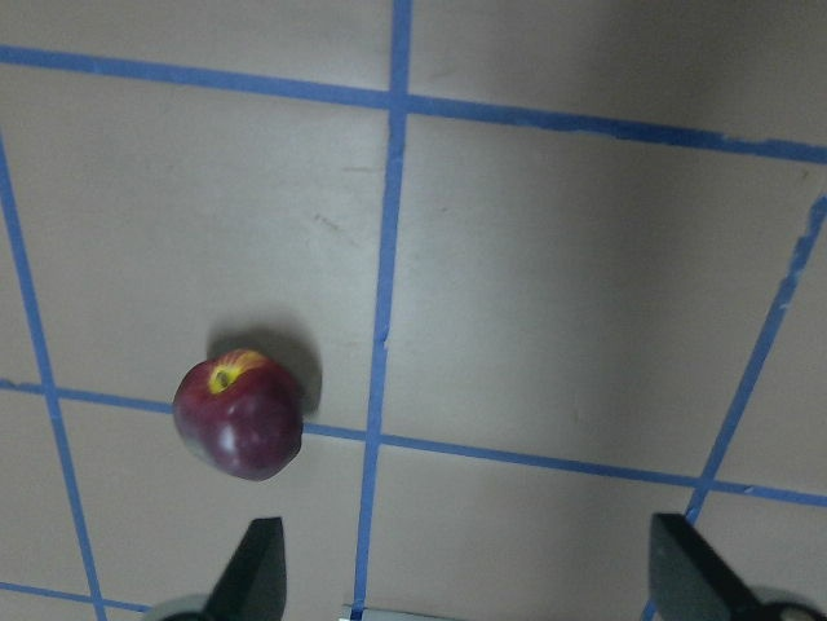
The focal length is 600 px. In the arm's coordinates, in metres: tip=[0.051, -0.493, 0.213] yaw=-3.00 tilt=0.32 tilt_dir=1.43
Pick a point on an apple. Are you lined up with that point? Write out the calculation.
Apple: pixel (237, 410)
Spot straight below the gripper: (471, 255)
Gap right in the picture ≈ -0.137 m
Gap up in the picture ≈ -0.078 m
Picture right, in the arm's axes = (cos(yaw), sin(yaw)) = (cos(-3.00), sin(-3.00)) = (-0.990, -0.141)
Picture up, in the arm's axes = (-sin(yaw), cos(yaw)) = (0.141, -0.990)
Move = gap right × picture right + gap up × picture up = -0.137 × (-0.990, -0.141) + (-0.078) × (0.141, -0.990) = (0.125, 0.097) m
New position = tip + move = (0.051, -0.493) + (0.125, 0.097) = (0.176, -0.396) m
Distance to move = √(0.125² + 0.097²) = 0.158 m
Lined up (within 0.02 m)? 0.158 ≥ 0.02, so no
